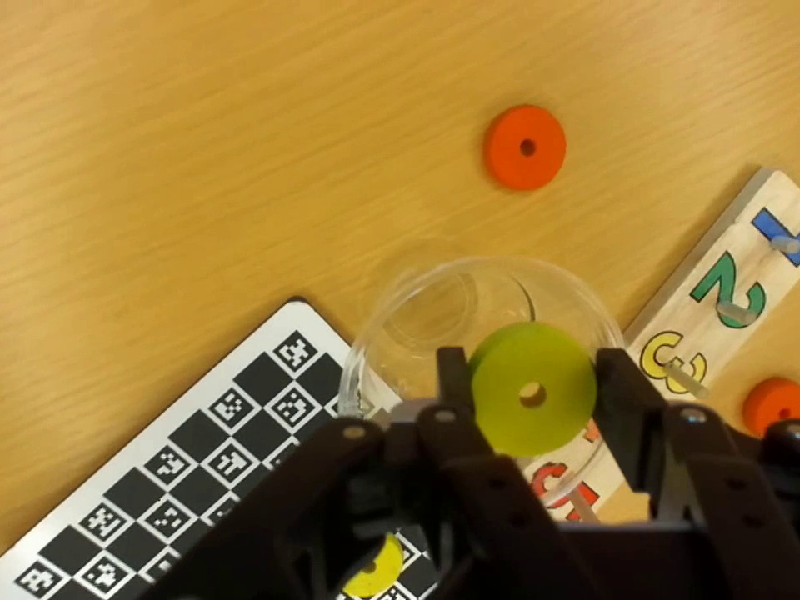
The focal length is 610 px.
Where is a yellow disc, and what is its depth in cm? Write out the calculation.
Pixel: (532, 425)
Opposite edges: (526, 322), (542, 454)
Apparent size = sqrt((542 - 526)**2 + (454 - 322)**2) = 133 px
Actual size ~ 3.7 cm
Distance = focal length * actual size / apparent size = 610 * 3.7 / 133 = 17.0 cm
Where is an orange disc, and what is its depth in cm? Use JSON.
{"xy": [525, 147], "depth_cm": 27.8}
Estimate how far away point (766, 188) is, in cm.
29.7
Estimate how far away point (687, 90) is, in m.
0.288
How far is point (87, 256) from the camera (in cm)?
26.5
